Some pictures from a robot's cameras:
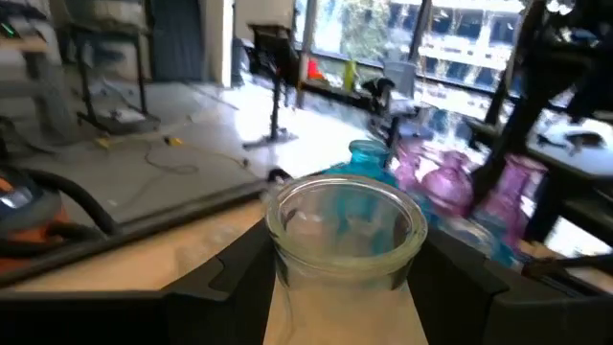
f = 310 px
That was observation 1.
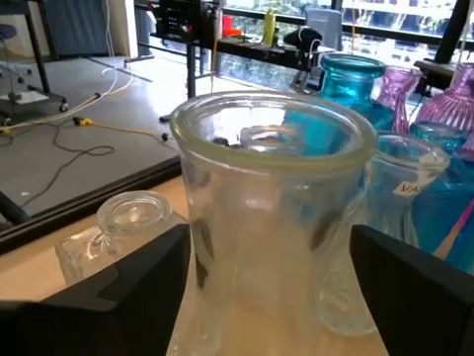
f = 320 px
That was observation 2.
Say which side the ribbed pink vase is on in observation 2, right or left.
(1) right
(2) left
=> 1
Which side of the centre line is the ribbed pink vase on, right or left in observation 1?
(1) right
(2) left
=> 1
